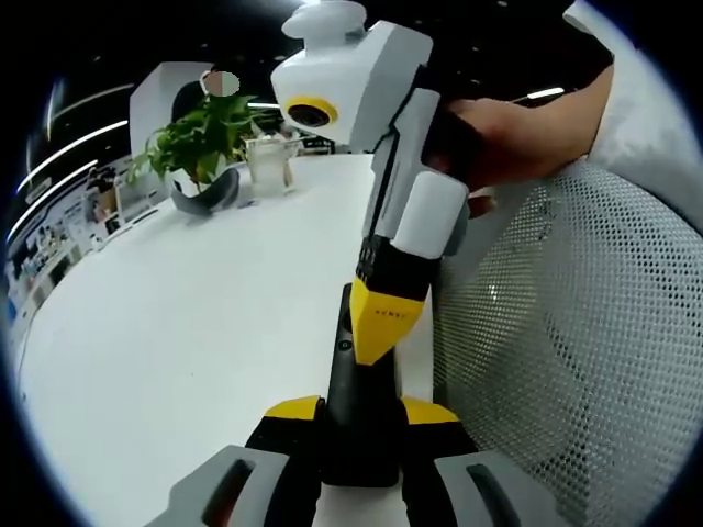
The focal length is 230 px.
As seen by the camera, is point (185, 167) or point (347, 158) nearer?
point (185, 167)

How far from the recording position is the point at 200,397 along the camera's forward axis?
0.12 m

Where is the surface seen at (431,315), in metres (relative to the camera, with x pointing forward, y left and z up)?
(0.188, -0.057, -0.028)

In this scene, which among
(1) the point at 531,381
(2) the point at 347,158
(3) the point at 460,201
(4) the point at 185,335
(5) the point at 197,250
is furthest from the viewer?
(2) the point at 347,158

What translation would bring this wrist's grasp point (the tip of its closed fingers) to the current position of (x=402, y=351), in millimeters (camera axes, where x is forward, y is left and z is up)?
(36, -31, 0)

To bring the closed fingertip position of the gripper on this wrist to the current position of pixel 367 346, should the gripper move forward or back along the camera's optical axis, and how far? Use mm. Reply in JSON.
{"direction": "back", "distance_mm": 22}

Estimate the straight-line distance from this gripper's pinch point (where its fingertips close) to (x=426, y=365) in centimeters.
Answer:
5.4

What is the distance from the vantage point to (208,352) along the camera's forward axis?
5.96 inches

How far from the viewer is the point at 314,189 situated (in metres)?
0.53

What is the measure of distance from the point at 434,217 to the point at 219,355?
17.6 cm

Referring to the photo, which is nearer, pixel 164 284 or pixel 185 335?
pixel 185 335

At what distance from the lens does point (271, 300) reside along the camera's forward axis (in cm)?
20.5

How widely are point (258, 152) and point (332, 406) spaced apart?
1.686 ft

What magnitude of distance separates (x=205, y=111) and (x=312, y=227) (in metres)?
0.42

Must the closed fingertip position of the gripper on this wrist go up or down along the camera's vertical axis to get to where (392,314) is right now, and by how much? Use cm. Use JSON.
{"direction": "up", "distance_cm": 3.7}

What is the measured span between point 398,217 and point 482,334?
111mm

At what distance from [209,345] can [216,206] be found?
0.41 meters

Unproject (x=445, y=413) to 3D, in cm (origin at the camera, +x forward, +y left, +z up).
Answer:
(8.7, -3.7, -5.8)

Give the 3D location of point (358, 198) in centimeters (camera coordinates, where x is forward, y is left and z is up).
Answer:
(45.4, 0.9, 17.1)

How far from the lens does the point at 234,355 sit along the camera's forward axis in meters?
0.15

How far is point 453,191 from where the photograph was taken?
67 mm

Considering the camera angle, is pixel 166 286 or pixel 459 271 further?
pixel 166 286

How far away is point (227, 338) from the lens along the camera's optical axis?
0.17 meters

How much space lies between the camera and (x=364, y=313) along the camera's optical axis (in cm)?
9.2

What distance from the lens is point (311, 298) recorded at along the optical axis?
208 mm

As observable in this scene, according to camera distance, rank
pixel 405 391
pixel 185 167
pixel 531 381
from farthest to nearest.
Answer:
pixel 185 167
pixel 405 391
pixel 531 381

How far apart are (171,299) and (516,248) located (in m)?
0.34
